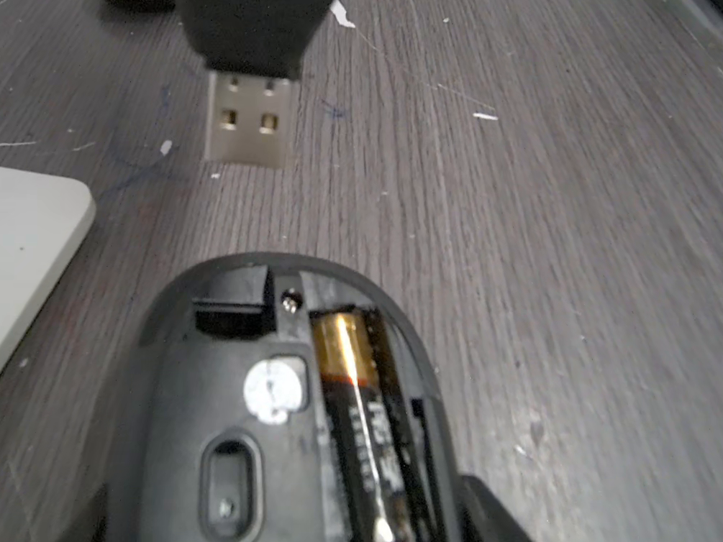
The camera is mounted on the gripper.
**Please report the distance between the lens and the surface at (24, 192). (in inches) Digits only.**
5.1

**If I'm looking through this camera, how far away is the surface at (571, 280), in inches? Digits only.**
5.7

**Is the surface at (3, 103) farther from the camera than the surface at (218, 121), or is it the other way around?**
surface at (3, 103)

**Checking: how far is the surface at (688, 332) from my camera right now, in inches? Digits only.**
5.5

**What's the distance to the surface at (252, 504) from the camera position, in inches? Digits only.**
2.8

**The surface at (252, 504) is how far from the surface at (571, 280), in inches? Digits only.**
4.2

**How far does the surface at (221, 241) lie from the point of view of this shot, in inches? Digits only.**
5.4

**How far is the surface at (3, 103) located from the surface at (218, 121), in inches? Digits only.**
6.2

